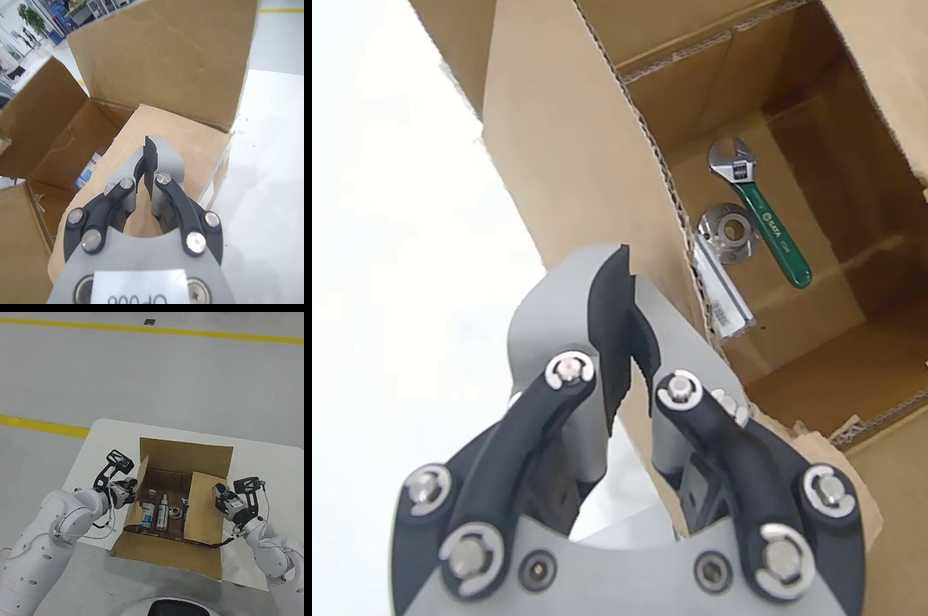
Query: please estimate depth for pixel (849, 86)
Use millimetres. Digits only.
Result: 340
Query: please estimate depth for the small round metal flange at (728, 233)
Use millimetres. Digits only.
Result: 370
Query: please estimate depth for the green-handled wrench at (761, 221)
Use millimetres. Digits only.
Result: 364
Query: please estimate depth for pixel (737, 5)
Use millimetres. Digits only.
Result: 213
Query: please estimate depth for pixel (327, 13)
Use millimetres. Digits only.
Result: 370
Query: please estimate depth for pixel (475, 212)
Use millimetres. Digits only.
Result: 373
Query: depth from camera for pixel (689, 8)
Use millimetres. Digits only.
Result: 202
Query: Next: pixel (893, 115) or pixel (667, 456), which is closer to the camera?
Result: pixel (667, 456)
